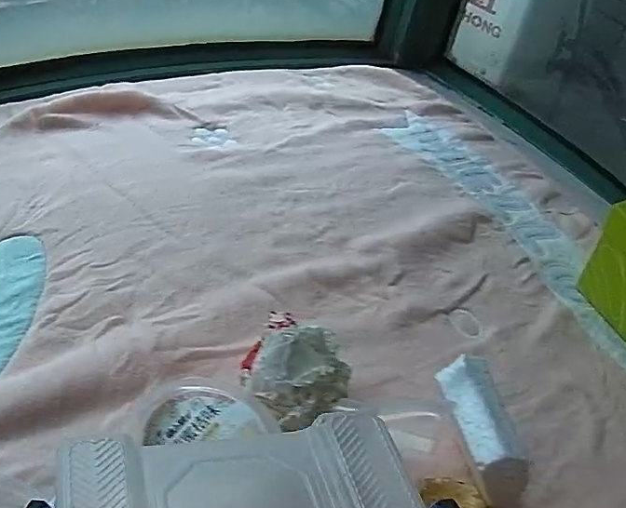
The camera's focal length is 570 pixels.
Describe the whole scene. A pale pink cloth with light blue patches is spread over a surface beside dark-framed glass panes. Near the bottom are clear plastic containers, a crumpled whitish lump with a bit of red beside it, and a pale block-shaped piece. A bright green object is partly visible at the right edge.
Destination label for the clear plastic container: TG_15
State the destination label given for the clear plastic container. TG_15
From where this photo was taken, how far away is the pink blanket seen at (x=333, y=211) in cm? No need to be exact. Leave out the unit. 45
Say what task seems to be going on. It looks like picking up or sorting discarded packaging and other small items on a cloth, though the exact goal isn't clear.
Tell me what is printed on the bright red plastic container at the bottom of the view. The plastic container at the bottom is clear, not bright red.
